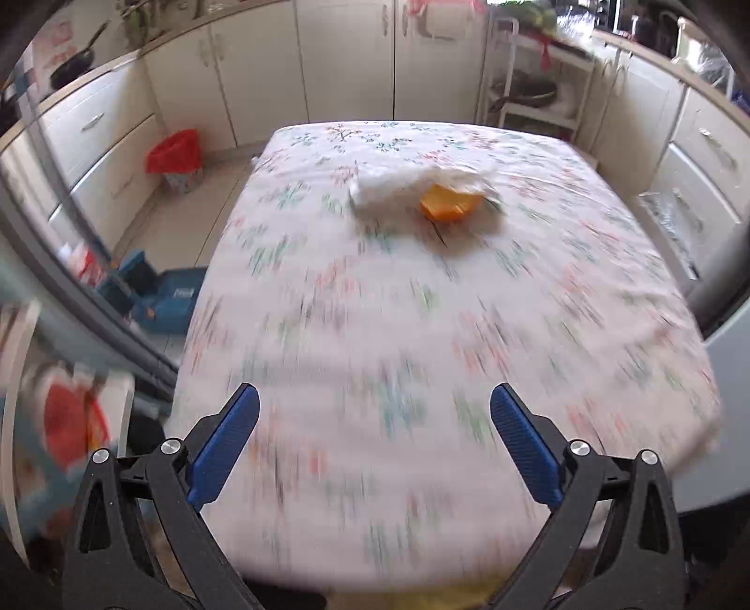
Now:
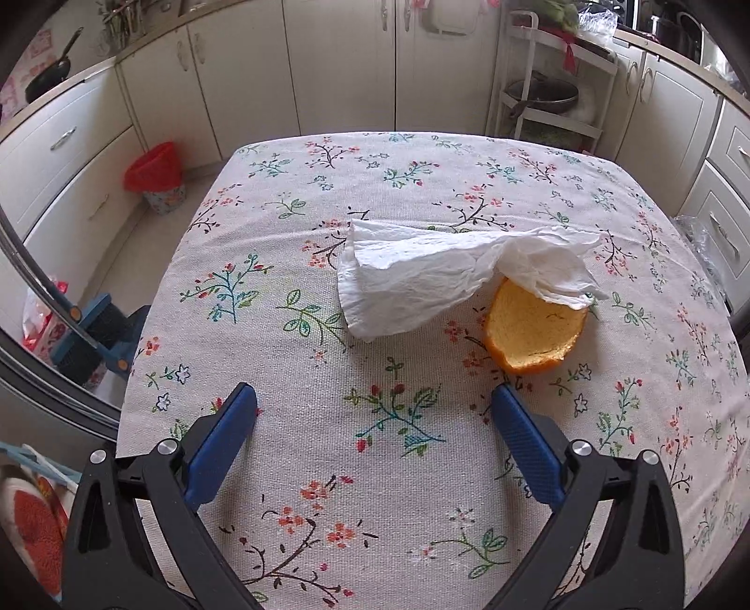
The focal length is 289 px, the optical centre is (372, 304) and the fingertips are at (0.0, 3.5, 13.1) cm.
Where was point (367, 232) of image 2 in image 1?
[365, 169]
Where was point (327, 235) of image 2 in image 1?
[343, 173]
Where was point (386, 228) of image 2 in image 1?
[377, 168]
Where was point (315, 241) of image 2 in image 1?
[336, 175]
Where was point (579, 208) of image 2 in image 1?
[507, 163]
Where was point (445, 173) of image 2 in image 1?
[415, 144]
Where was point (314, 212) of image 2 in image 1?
[335, 162]
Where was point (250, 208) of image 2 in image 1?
[295, 161]
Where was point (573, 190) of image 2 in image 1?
[506, 154]
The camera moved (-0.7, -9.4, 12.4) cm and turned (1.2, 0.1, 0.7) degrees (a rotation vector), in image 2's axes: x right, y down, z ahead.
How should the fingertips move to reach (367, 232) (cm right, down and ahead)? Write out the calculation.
Same point in image 1: (365, 169)
Lens distortion: too large to triangulate
Estimated depth ≈ 15.6 cm
Right of the camera = (x - centre x) * depth / focal length = (367 - 372) * 15.6 / 289 = -0.3 cm
Down from the camera = (y - centre y) * depth / focal length = (232 - 304) * 15.6 / 289 = -3.9 cm
Offset = (right, down, depth) - fingertips = (-0.3, -3.9, 15.6) - (0.0, 3.5, 13.1) = (-0.3, -7.4, 2.5) cm
Would closing now pinch that exact spot? no
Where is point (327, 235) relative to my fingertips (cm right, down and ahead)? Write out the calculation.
Same point in image 1: (343, 173)
Lens distortion: too large to triangulate
Estimated depth ≈ 16.5 cm
Right of the camera ≈ -2.6 cm
Down from the camera ≈ -4.1 cm
Offset = (right, down, depth) - fingertips = (-2.6, -4.1, 16.5) - (0.0, 3.5, 13.1) = (-2.6, -7.6, 3.4) cm
Would closing now pinch that exact spot? no
